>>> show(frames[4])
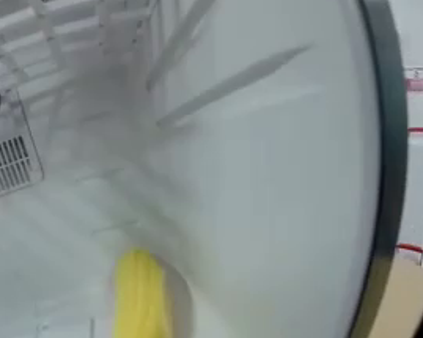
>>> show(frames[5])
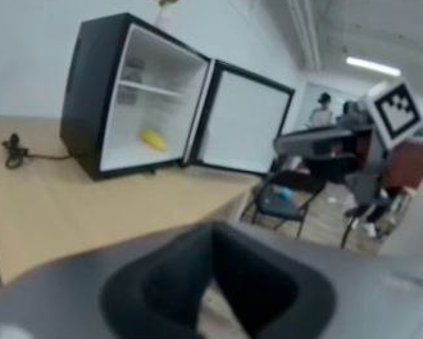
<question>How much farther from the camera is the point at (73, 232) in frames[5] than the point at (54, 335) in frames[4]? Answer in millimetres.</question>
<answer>194 mm</answer>
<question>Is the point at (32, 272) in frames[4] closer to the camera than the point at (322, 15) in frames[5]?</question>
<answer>yes</answer>
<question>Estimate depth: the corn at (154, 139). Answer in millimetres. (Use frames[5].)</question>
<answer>782 mm</answer>
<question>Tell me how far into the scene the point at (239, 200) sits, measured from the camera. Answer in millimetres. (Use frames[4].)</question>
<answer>133 mm</answer>
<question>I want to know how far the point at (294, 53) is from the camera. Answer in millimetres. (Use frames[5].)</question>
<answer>4051 mm</answer>
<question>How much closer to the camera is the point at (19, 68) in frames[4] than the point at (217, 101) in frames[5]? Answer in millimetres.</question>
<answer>555 mm</answer>
